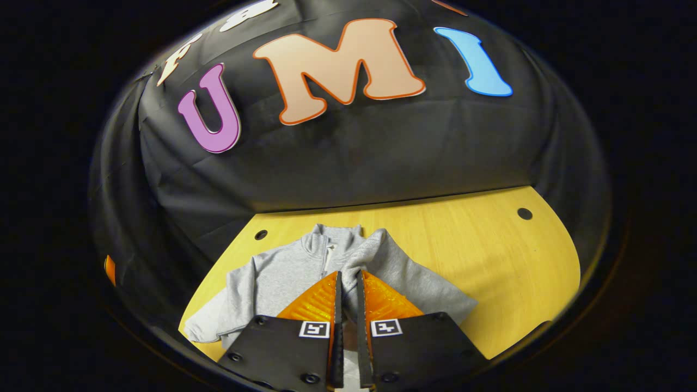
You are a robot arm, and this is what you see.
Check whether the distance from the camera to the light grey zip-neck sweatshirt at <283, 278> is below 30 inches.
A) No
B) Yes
B
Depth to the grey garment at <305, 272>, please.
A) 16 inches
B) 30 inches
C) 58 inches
A
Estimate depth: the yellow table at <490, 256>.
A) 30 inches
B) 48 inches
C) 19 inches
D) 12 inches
D
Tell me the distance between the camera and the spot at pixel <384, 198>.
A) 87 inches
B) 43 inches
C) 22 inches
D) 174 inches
C
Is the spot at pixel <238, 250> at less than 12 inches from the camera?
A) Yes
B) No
B
